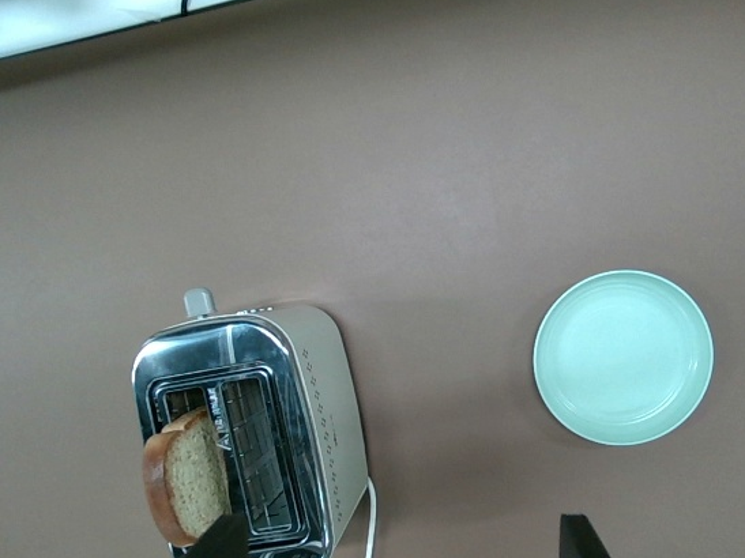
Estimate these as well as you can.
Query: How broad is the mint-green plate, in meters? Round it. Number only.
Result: 0.20
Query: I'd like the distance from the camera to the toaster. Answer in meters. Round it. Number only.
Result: 0.45
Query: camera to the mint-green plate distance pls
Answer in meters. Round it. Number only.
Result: 0.60
